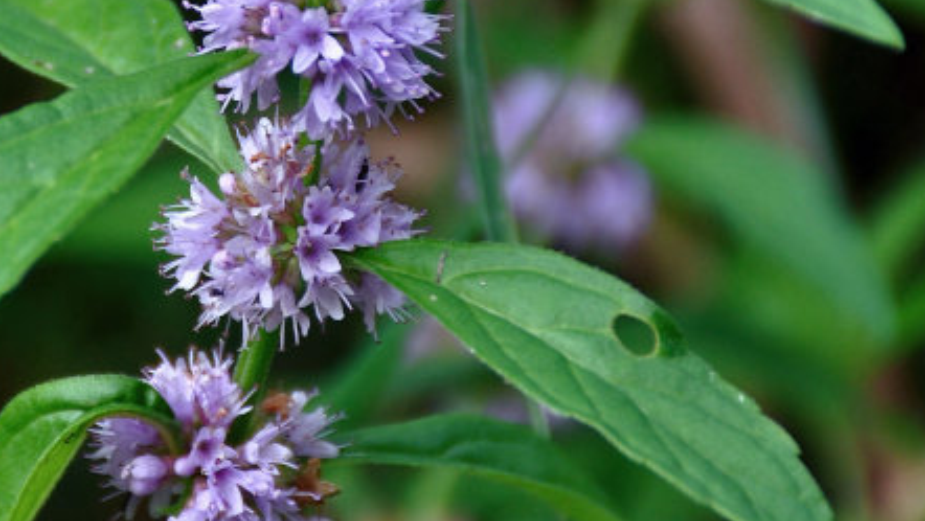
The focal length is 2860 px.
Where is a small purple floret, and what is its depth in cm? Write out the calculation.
Pixel: (287, 233)
Endpoints: (166, 266), (411, 208)
Size in the image = sqrt((411 - 166)^2 + (266 - 208)^2) = 252 px
True size: about 1.9 cm
Distance from the camera = focal length * true size / size in the image = 2860 * 1.9 / 252 = 21.6 cm
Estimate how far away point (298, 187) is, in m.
0.21
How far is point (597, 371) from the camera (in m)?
0.20
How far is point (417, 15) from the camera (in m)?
0.21
